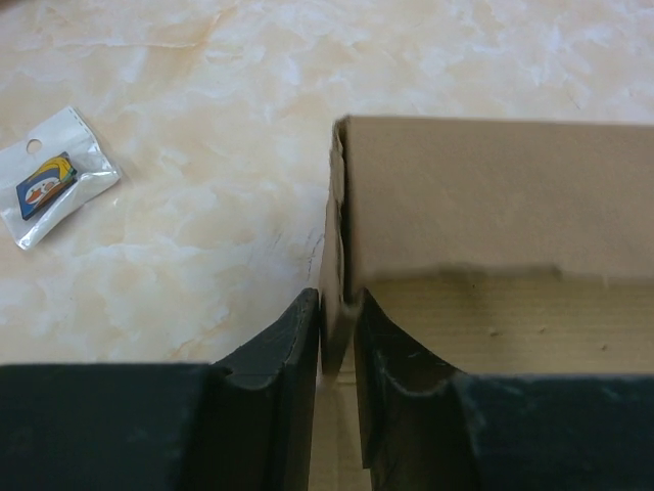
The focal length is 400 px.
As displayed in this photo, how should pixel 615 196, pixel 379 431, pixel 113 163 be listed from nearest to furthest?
pixel 379 431 → pixel 615 196 → pixel 113 163

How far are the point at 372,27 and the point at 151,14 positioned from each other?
126 millimetres

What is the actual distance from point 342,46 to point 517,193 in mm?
161

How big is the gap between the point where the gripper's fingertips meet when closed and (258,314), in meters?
0.041

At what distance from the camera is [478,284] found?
0.599ft

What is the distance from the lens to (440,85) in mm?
222

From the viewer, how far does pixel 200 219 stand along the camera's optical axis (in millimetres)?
184

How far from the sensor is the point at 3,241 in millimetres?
173

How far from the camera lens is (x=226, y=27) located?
0.736 feet

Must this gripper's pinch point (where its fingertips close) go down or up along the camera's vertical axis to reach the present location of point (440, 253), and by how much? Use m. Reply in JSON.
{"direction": "up", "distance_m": 0.017}

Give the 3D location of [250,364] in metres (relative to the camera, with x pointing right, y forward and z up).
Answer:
(-0.016, 0.078, -0.023)

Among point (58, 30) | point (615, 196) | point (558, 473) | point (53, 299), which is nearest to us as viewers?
point (558, 473)

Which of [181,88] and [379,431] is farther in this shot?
[181,88]

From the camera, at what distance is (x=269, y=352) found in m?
0.086

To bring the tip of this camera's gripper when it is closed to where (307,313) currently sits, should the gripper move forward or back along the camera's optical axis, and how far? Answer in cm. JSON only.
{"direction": "back", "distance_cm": 3.4}

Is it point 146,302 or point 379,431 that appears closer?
point 379,431

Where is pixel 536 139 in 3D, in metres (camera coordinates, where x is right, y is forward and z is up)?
(0.060, 0.117, 0.031)

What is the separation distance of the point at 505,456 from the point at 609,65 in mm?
286

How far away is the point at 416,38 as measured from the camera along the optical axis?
0.232m

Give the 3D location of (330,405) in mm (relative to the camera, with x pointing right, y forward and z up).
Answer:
(-1, 160, -64)

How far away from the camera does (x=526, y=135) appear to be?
0.117 meters

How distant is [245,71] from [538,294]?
0.186 m

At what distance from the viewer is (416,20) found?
23.7 centimetres

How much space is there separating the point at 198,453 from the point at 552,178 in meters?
0.111

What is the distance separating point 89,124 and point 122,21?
0.224 feet

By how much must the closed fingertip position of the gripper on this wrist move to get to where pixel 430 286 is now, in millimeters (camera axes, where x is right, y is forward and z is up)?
(44, 31, 1)

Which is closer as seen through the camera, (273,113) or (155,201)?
(155,201)
